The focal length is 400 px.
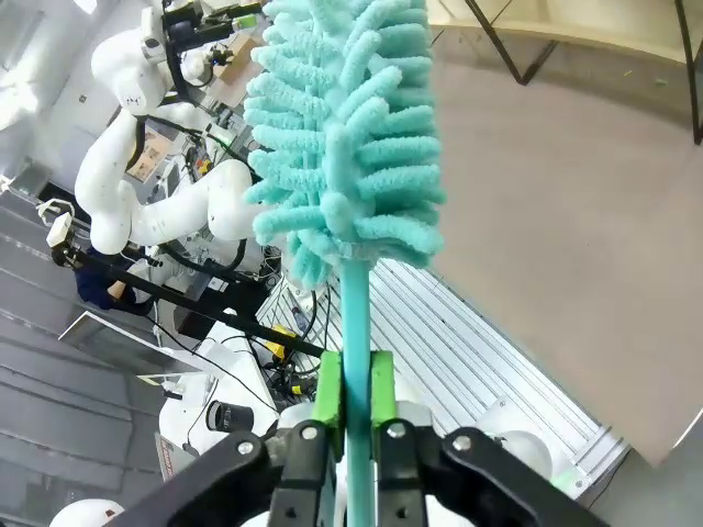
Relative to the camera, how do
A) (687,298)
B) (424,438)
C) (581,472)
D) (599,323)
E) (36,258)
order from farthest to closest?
1. (36,258)
2. (581,472)
3. (599,323)
4. (687,298)
5. (424,438)

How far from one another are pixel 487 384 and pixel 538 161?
40.7 cm

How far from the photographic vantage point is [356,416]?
0.452 ft

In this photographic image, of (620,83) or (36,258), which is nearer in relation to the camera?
(620,83)

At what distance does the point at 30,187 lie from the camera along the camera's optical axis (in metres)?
4.17

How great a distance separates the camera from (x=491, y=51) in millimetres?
759

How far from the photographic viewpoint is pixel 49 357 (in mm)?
2830

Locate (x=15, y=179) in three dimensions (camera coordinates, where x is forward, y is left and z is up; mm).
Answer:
(4013, 4682, 1285)

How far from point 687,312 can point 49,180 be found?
7183 millimetres

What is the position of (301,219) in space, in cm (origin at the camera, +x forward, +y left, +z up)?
(12.9, 1.6, 1.7)

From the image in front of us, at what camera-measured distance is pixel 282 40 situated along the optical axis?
13.2 centimetres

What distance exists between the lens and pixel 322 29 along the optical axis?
0.12 m

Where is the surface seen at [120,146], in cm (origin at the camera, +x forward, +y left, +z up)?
(76.6, 52.5, 28.4)

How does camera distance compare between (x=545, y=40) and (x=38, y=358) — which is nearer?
(x=545, y=40)

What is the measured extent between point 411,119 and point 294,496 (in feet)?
0.37

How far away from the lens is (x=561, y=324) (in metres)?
0.50

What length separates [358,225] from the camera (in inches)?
4.85

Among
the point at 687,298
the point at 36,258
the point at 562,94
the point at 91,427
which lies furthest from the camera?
the point at 36,258

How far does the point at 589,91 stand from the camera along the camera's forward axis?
558 mm

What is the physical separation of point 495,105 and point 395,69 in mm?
704

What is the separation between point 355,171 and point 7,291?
4.31 meters

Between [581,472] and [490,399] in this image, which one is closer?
[581,472]

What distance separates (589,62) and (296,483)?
0.80m
